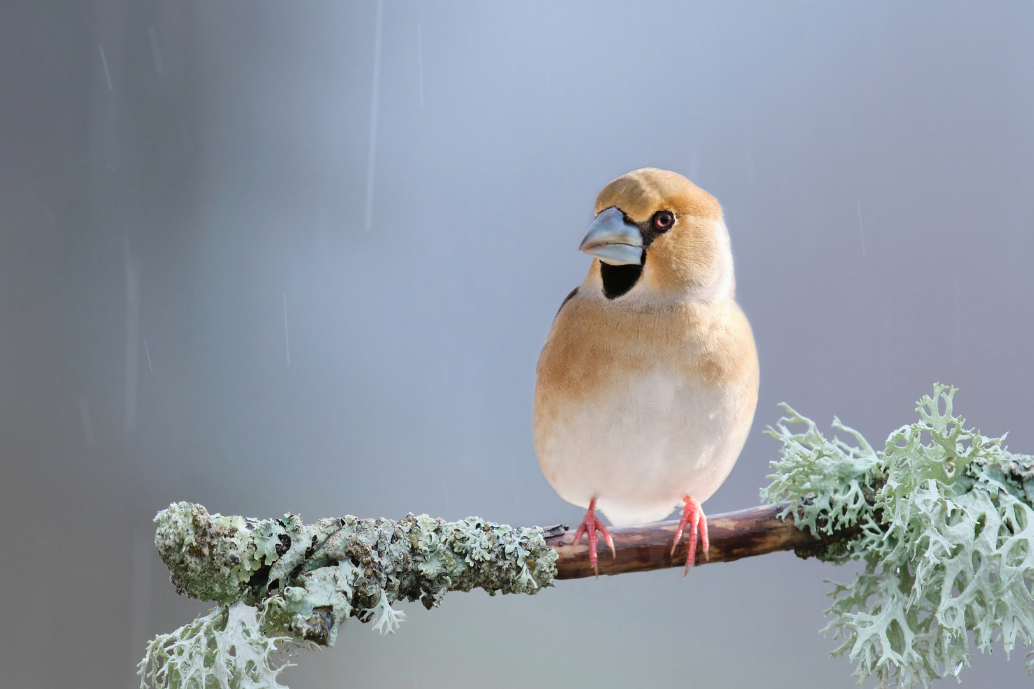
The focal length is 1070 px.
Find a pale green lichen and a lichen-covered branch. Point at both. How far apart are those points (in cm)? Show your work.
Pale green lichen: at (214, 654), depth ≈ 35.9 cm
Lichen-covered branch: at (344, 565), depth ≈ 37.3 cm
Difference across the image ≈ 4.9 cm
Depth difference = 37.3 - 35.9 = 1.4 cm
Distance = sqrt(difference across the image^2 + depth difference^2) = sqrt(4.9^2 + 1.4^2) = 5.1 cm
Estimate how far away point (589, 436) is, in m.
0.419
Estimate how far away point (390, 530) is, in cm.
38.7
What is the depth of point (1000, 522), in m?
0.387
